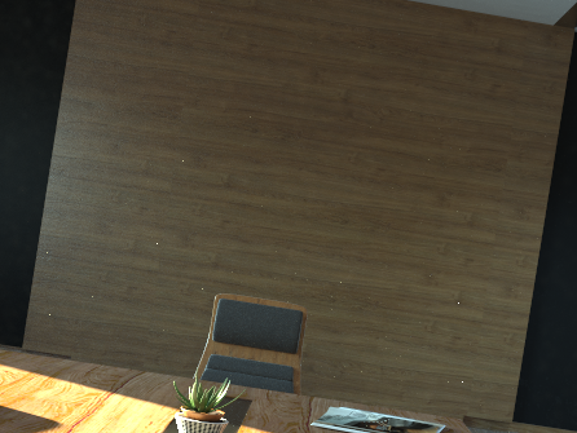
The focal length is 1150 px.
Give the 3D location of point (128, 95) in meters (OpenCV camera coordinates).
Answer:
(-1.40, -1.07, 10.37)

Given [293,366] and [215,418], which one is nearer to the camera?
[215,418]

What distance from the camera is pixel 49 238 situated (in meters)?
10.4

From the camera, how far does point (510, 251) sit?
10231mm

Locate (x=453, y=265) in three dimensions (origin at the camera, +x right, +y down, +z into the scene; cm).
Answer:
(149, 44, 1024)

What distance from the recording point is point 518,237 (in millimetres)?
10235

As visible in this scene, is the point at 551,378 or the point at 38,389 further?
the point at 551,378

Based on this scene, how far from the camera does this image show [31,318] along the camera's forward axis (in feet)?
33.9

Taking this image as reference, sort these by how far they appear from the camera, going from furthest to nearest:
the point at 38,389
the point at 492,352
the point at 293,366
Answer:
1. the point at 492,352
2. the point at 293,366
3. the point at 38,389

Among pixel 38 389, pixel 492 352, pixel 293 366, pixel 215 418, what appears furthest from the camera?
pixel 492 352

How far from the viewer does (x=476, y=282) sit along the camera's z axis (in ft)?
33.6

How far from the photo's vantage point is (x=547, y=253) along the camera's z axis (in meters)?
10.3

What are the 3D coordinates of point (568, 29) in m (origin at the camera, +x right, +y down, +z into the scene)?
(2.53, -1.70, 10.29)

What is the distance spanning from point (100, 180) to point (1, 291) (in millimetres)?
1335

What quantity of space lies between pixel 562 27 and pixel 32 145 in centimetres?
486

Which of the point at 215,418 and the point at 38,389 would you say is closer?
the point at 215,418

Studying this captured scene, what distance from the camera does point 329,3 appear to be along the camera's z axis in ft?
34.0

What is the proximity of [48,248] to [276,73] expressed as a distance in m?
2.55

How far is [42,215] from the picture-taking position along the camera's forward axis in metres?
10.5

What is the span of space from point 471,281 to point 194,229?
2523mm

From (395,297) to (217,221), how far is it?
5.66 feet

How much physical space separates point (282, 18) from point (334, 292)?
8.16ft

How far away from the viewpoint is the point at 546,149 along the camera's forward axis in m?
10.3
